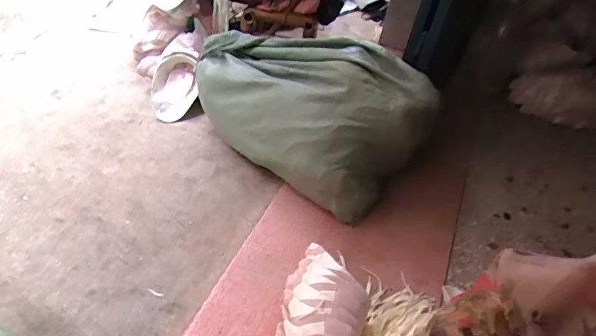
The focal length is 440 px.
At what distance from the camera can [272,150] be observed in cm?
122.1

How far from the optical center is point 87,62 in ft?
5.734

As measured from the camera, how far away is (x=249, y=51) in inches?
54.59

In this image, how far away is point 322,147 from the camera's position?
1155 millimetres

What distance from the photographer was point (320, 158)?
1.171m

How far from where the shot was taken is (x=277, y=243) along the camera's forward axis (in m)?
1.160

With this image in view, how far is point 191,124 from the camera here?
1.546 metres

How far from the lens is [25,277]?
40.51 inches

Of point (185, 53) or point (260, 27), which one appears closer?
point (185, 53)

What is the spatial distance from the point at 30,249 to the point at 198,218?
1.348ft

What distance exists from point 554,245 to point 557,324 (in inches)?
44.93

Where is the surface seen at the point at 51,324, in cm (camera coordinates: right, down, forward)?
(-52.4, 33.2, 93.6)

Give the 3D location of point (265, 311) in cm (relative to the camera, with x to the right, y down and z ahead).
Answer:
(-7.4, 32.7, 100.4)

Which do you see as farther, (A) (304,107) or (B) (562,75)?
(B) (562,75)

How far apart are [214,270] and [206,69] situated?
61.7cm

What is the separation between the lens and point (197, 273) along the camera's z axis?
107.9cm

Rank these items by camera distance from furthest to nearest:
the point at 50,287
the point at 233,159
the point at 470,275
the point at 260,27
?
the point at 260,27 > the point at 233,159 > the point at 470,275 > the point at 50,287

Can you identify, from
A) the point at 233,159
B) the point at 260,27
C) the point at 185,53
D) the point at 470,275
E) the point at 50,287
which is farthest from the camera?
the point at 260,27

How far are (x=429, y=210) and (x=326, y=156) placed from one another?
0.369 meters

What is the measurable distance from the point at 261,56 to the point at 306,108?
0.310 meters

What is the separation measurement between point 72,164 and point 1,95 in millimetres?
521

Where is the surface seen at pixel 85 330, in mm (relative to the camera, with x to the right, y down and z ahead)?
(-452, 346, 939)

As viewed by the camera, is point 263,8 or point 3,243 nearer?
point 3,243
